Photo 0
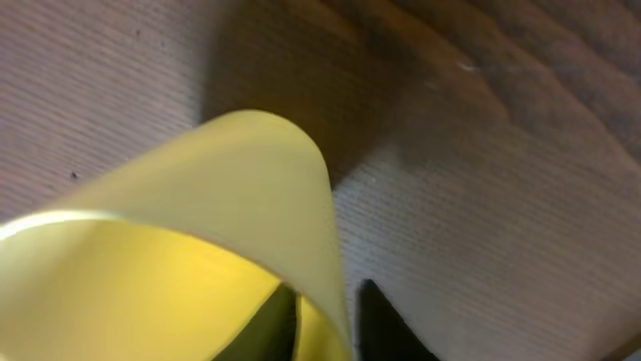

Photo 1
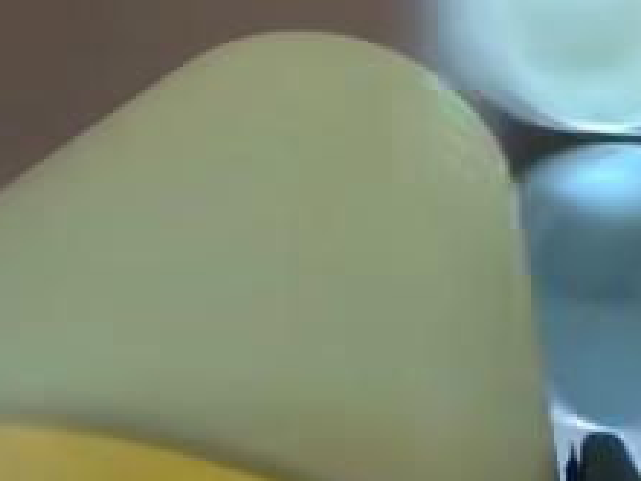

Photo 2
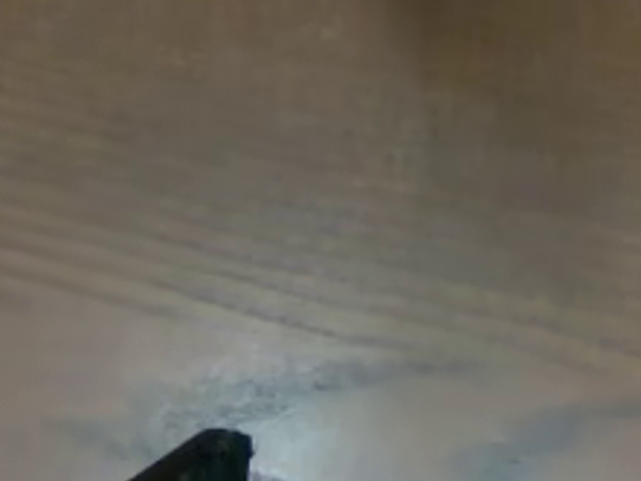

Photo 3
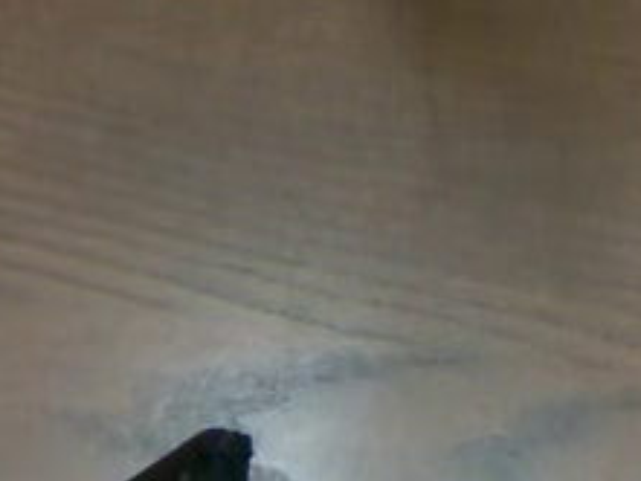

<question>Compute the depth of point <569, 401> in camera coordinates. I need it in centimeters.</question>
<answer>~29.9 centimeters</answer>
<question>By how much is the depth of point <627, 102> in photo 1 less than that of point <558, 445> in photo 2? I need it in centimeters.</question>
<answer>6.5 centimeters</answer>
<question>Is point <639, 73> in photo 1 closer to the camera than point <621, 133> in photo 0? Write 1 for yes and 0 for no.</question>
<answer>0</answer>
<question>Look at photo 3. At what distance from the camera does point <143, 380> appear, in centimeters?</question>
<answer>~30.9 centimeters</answer>
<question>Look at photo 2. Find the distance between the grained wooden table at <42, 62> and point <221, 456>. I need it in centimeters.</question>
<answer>~22.8 centimeters</answer>
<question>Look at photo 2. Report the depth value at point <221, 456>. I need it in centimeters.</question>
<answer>~9.6 centimeters</answer>
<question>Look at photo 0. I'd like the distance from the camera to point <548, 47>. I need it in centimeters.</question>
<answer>~10.7 centimeters</answer>
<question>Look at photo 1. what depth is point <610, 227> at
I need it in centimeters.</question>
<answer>~25.1 centimeters</answer>
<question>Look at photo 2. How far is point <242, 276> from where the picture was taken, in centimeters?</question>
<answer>~30.3 centimeters</answer>
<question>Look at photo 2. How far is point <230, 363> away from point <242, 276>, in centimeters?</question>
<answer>~2.7 centimeters</answer>
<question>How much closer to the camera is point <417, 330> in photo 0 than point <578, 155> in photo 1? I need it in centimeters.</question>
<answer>6.8 centimeters</answer>
